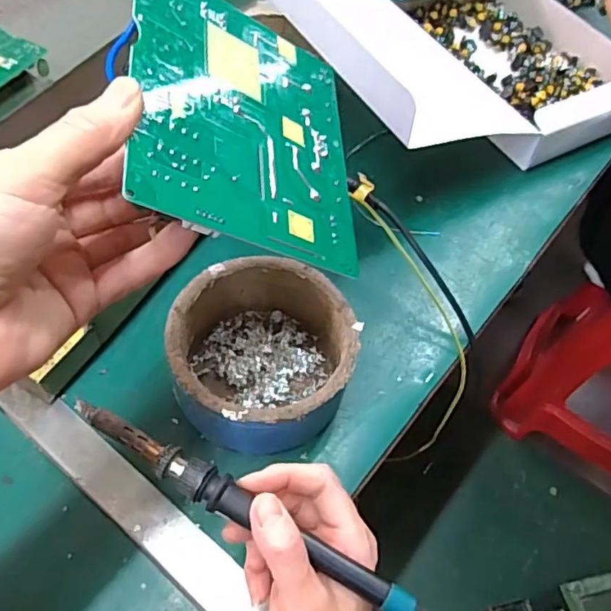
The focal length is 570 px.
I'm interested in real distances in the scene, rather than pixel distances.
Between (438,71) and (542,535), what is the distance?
0.953 metres

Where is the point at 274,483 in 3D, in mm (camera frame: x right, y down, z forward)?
(-17, 96, 303)

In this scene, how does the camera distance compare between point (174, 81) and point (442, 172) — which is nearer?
point (174, 81)

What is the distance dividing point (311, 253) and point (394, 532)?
4.597 ft

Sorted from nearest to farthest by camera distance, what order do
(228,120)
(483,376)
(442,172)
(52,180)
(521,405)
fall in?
(52,180), (228,120), (442,172), (521,405), (483,376)

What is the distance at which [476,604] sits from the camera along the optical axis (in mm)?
1070

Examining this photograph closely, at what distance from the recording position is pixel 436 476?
57.96 inches

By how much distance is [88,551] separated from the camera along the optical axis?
13.56 inches

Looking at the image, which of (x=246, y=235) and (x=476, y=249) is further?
(x=476, y=249)

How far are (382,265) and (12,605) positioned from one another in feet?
1.161

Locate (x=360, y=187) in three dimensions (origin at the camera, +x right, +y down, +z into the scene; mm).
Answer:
(43, -90, 447)

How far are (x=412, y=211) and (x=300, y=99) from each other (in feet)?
0.858

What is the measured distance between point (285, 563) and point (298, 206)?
0.167 meters

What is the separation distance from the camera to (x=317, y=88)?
299 mm

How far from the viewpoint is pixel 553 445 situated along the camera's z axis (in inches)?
48.68

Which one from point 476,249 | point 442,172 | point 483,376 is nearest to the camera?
point 476,249

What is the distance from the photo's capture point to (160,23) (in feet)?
0.797

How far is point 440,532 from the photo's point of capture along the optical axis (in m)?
1.141

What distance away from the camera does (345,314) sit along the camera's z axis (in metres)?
0.384

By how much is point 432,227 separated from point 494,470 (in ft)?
2.723

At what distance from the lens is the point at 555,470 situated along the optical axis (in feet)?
3.981

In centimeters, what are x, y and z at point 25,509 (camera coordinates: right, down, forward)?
(-17.8, 13.1, 35.6)

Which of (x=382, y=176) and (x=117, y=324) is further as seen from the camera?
(x=382, y=176)
